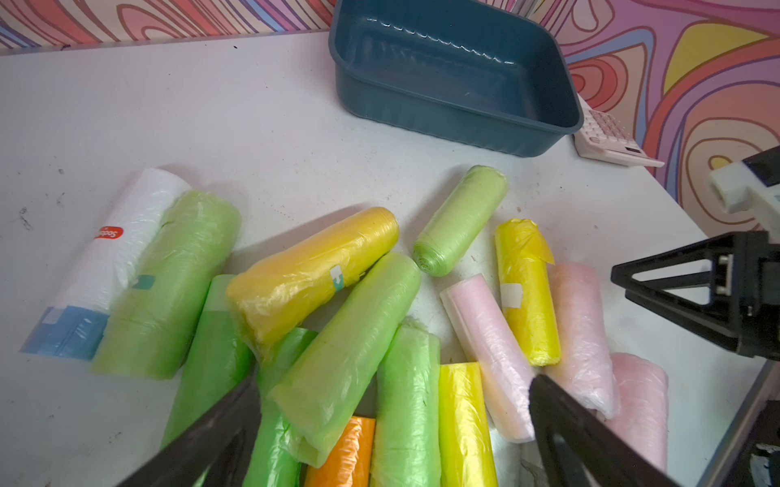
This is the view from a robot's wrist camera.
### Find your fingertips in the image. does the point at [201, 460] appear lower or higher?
lower

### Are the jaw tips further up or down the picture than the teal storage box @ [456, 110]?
down

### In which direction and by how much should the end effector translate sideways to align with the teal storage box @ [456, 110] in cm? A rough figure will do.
right by 8 cm

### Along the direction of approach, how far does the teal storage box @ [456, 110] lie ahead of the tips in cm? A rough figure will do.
31 cm

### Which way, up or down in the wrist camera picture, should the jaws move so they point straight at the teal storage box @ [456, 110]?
up

